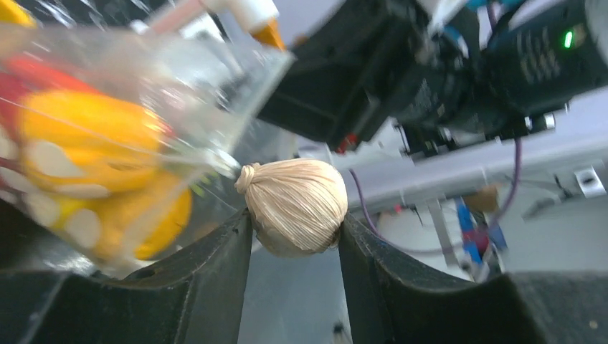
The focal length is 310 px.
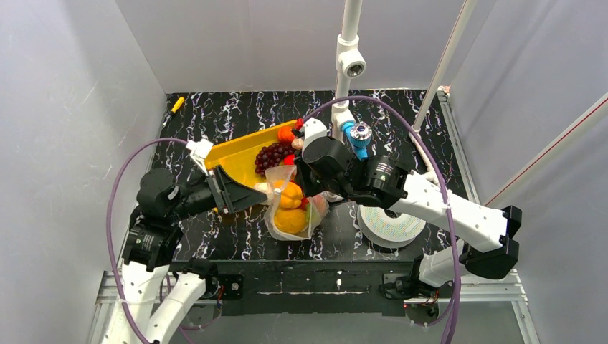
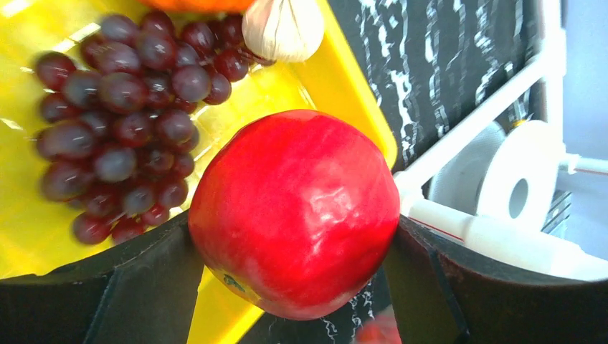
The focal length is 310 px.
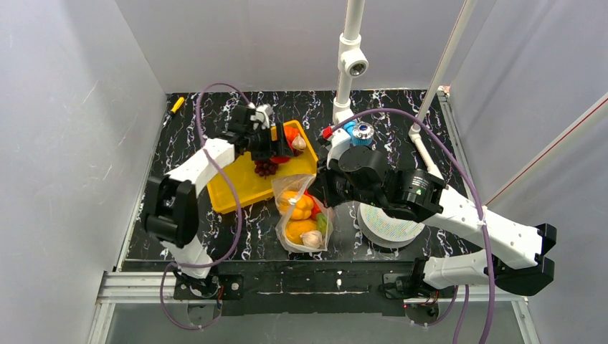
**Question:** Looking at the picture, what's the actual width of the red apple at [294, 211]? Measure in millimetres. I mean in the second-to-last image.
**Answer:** 69

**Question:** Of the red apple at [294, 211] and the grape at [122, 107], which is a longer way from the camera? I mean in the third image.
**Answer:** grape

